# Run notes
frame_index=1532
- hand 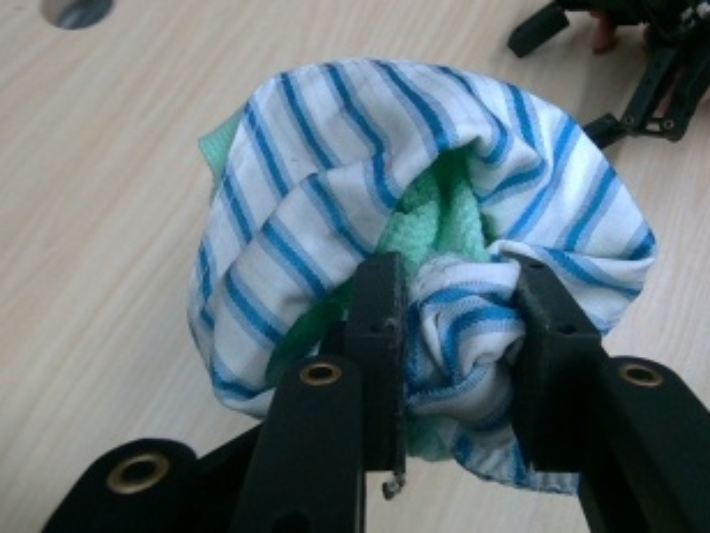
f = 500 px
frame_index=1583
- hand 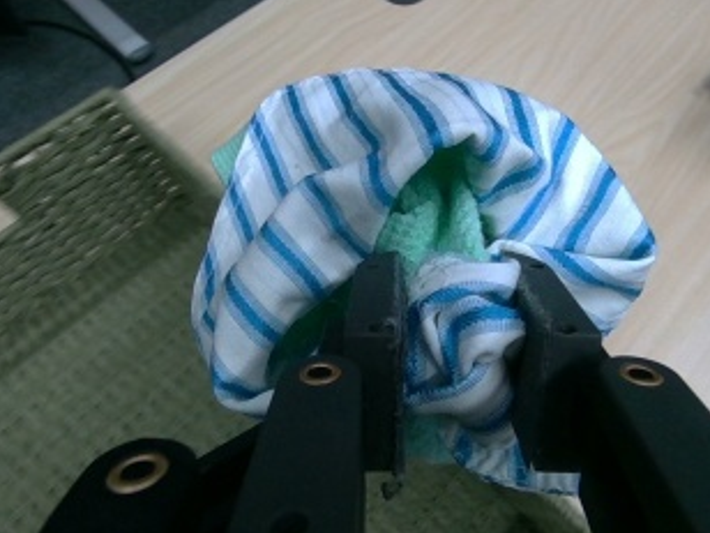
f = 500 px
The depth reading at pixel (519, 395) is 8.4 cm.
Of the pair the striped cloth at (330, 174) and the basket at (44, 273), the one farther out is the basket.
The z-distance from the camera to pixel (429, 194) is 11.8 cm.
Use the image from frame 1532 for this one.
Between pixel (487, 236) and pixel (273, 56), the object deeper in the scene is pixel (273, 56).
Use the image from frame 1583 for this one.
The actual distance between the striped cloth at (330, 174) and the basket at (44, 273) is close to 33.2 cm.
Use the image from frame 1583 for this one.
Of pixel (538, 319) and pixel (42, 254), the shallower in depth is pixel (538, 319).
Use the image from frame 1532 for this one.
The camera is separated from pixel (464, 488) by 26.1 cm.
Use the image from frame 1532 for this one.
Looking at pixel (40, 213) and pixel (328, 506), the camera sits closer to pixel (328, 506).
